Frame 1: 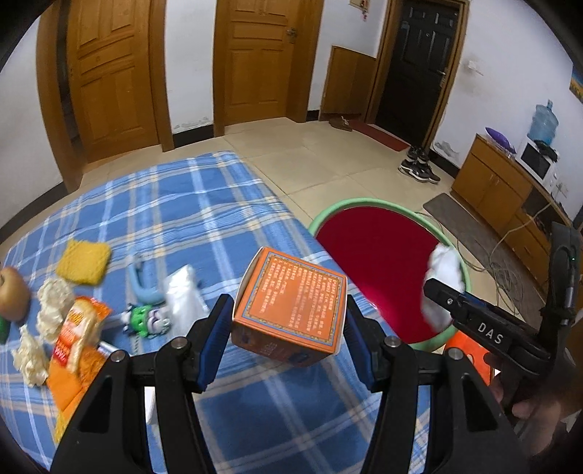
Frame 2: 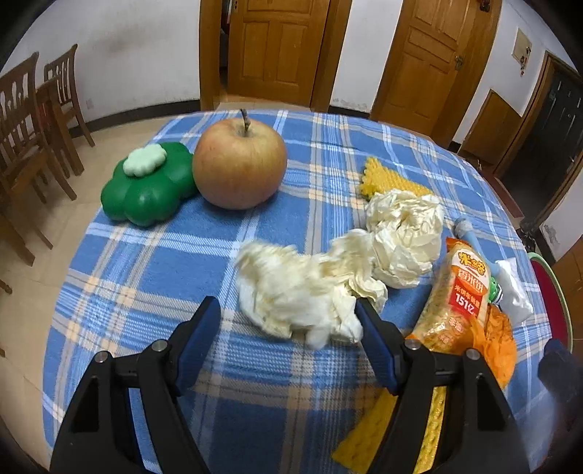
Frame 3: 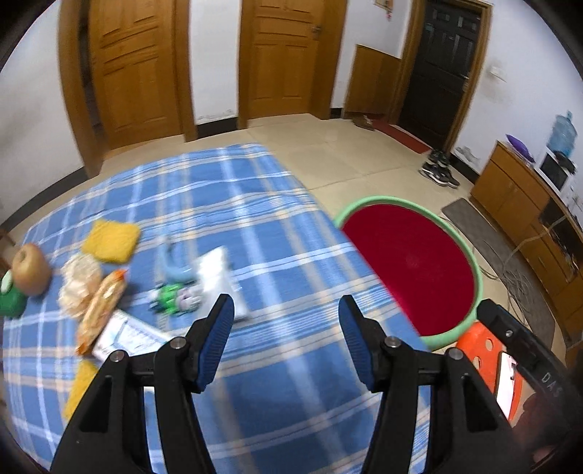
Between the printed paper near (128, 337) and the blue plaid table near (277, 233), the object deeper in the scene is the blue plaid table.
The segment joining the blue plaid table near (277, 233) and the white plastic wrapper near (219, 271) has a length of 8.9 cm.
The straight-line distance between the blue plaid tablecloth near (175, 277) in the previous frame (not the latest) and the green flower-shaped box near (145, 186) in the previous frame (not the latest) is 7.2 cm.
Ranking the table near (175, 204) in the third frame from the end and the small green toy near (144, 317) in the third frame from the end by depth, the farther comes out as the table.
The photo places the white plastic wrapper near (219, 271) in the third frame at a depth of 18.3 cm.
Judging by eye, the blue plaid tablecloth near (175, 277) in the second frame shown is 12.7 cm from the camera.
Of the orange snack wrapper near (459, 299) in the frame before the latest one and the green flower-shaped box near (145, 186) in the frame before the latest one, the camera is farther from the green flower-shaped box.
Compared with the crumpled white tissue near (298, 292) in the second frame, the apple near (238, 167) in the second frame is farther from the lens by 2.3 cm.
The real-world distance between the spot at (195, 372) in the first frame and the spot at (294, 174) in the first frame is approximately 138.8 cm.
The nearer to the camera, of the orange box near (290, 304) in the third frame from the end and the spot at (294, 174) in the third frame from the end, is the orange box near (290, 304) in the third frame from the end.
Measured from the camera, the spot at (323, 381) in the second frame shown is 10.2 cm away.
